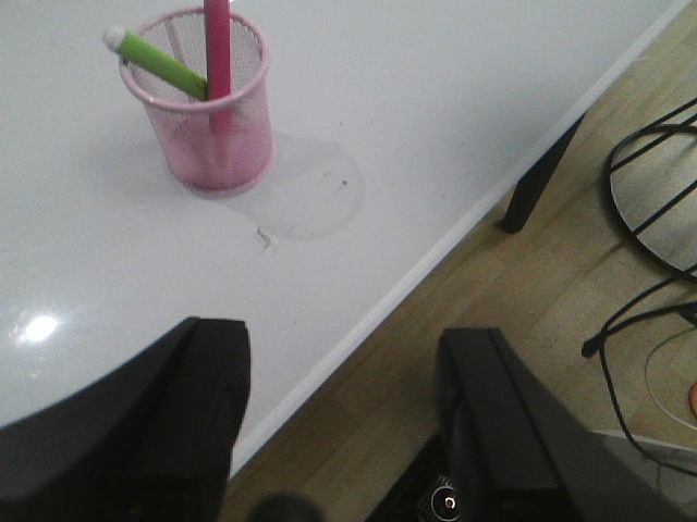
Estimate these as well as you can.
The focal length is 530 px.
pixel (260, 17) depth value ... 48.4 cm
pixel (647, 398) depth (from camera) ... 110.6 cm
depth at pixel (657, 334) ... 117.2 cm
pixel (498, 497) depth (from camera) ... 7.4 cm
distance between pixel (441, 126) and pixel (260, 17) ... 19.6 cm
closer to camera (pixel (441, 126) vs pixel (585, 310)) ... pixel (441, 126)
sensor-to-pixel (333, 245) distance ... 37.9 cm
